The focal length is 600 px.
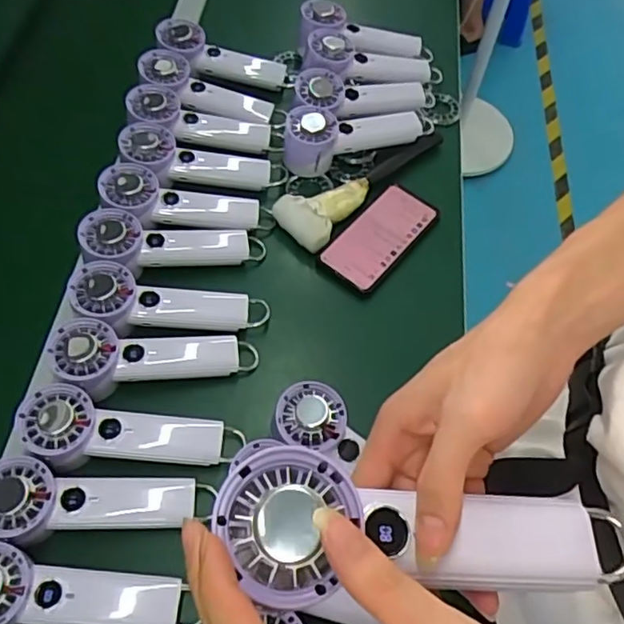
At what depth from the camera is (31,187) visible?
1332mm

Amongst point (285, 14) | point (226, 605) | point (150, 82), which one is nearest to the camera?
point (226, 605)

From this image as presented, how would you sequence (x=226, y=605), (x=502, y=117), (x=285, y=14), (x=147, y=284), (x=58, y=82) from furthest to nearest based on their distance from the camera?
1. (x=502, y=117)
2. (x=58, y=82)
3. (x=285, y=14)
4. (x=147, y=284)
5. (x=226, y=605)

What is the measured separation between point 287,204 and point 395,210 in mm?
136

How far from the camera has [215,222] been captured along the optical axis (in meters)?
0.673

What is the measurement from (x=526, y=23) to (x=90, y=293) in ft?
7.692

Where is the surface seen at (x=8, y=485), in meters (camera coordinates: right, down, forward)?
(-0.243, 0.138, 0.484)

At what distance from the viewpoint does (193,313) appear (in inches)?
23.91

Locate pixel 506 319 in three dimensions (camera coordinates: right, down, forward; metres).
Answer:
(0.095, 0.004, 0.291)

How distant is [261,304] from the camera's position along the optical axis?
2.086 feet

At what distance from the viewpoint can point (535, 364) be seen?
0.904ft

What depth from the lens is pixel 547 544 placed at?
0.888 feet

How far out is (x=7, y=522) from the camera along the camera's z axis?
1.576 ft

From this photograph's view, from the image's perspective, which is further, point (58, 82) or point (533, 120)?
point (533, 120)

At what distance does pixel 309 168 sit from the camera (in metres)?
0.721

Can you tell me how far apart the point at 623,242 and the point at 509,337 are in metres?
0.085

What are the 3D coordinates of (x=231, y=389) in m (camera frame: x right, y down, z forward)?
(-0.080, 0.077, 0.599)

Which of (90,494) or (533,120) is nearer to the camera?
(90,494)

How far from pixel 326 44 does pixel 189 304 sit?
1.324 ft

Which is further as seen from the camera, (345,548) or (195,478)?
(195,478)

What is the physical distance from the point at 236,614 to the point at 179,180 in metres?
0.573

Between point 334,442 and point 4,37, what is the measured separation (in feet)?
3.462

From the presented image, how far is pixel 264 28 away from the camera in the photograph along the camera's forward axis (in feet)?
3.531
